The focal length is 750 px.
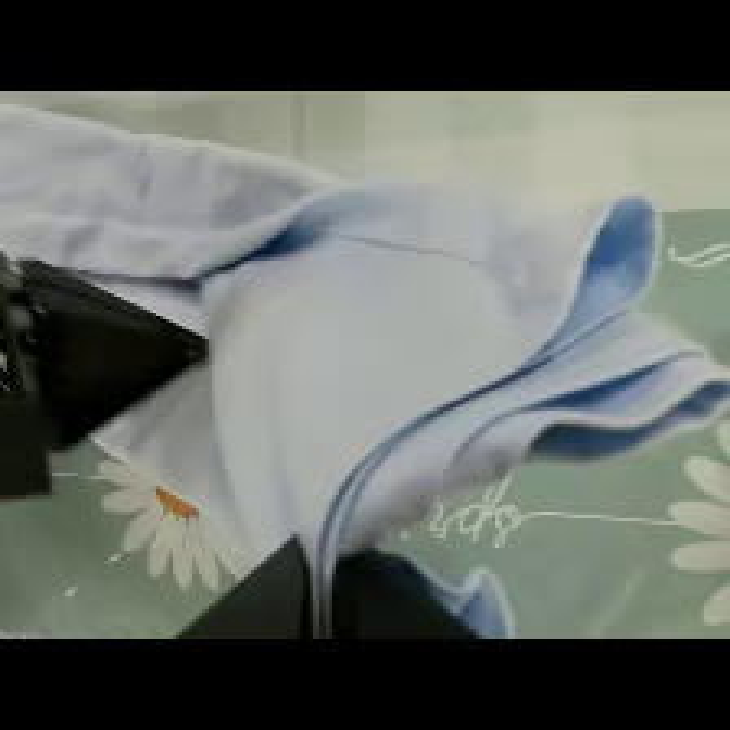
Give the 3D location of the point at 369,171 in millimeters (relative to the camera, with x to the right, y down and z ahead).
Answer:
(26, -115, 366)

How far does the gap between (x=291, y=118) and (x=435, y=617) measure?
0.992ft

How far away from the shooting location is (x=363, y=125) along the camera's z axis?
0.365 metres

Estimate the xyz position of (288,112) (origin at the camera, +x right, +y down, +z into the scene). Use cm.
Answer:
(-1.4, -14.8, 37.8)

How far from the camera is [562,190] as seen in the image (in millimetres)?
336

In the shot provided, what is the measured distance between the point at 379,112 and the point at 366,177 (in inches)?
1.21

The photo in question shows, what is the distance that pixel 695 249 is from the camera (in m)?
0.319

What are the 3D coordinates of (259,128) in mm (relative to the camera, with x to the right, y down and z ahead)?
(-30, -143, 385)

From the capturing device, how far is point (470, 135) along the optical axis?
34.7 centimetres

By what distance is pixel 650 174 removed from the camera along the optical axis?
322 mm

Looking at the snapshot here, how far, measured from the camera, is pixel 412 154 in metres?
0.358

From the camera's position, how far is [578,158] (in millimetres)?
331

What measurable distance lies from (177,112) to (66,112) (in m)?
0.073

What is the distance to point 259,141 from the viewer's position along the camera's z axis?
15.22 inches

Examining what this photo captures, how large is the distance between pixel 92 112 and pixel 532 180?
0.806 ft

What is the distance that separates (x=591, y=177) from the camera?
13.01 inches

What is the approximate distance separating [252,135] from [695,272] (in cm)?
22.2

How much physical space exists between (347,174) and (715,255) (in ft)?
0.560
